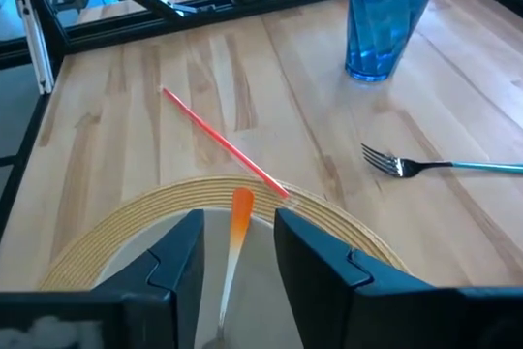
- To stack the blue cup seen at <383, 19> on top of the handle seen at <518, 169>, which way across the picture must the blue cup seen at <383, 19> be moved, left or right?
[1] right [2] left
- [1]
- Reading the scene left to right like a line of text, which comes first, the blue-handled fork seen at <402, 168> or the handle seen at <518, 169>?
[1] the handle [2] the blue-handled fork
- [2]
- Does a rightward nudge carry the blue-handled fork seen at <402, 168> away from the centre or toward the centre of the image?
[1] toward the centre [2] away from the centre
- [2]
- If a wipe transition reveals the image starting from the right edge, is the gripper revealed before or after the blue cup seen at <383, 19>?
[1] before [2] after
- [2]
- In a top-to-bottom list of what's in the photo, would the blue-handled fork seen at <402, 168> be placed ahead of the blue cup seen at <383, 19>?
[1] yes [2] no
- [2]
